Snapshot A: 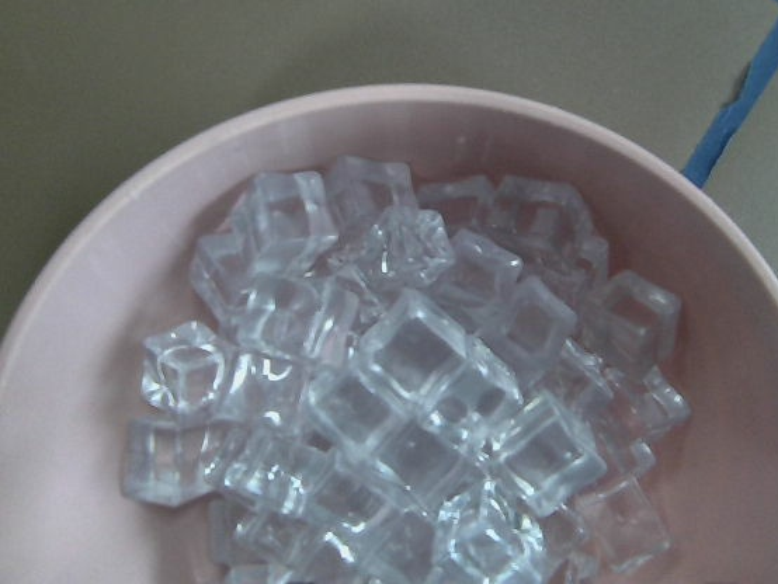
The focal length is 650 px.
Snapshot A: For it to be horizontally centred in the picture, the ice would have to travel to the left.
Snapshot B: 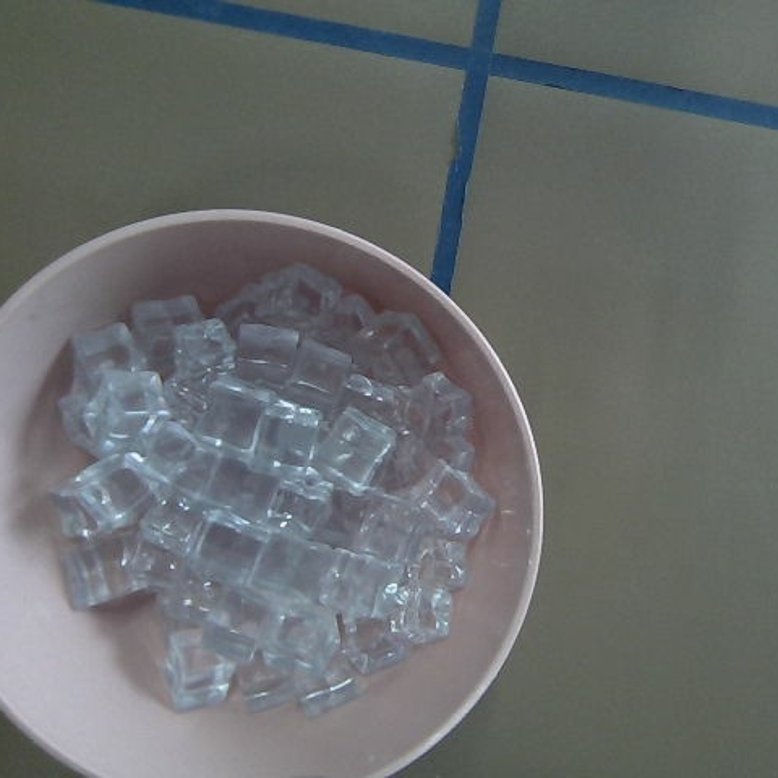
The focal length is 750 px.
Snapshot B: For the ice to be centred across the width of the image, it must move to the right.
